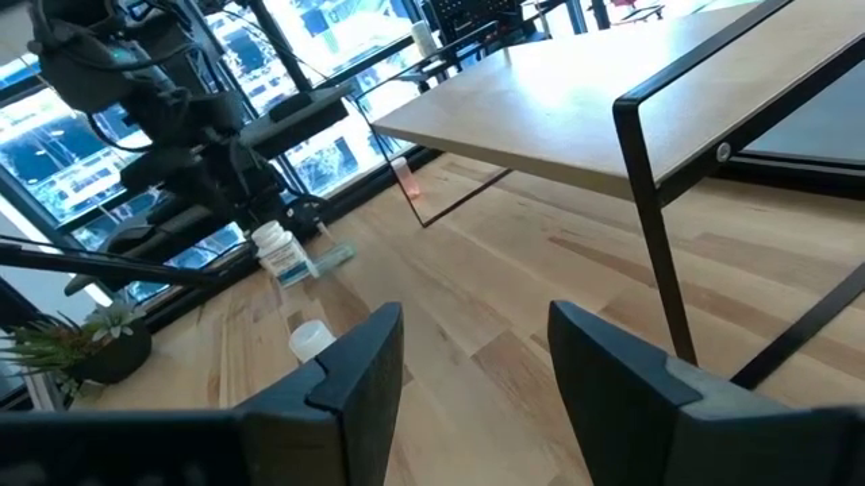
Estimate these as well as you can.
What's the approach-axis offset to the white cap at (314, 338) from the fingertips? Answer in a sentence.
The gripper's remaining advance to be level with the white cap at (314, 338) is 205 mm.
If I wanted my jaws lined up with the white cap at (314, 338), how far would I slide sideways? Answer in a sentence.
Lining my fingers up with the white cap at (314, 338) takes a sideways move of 113 mm left.
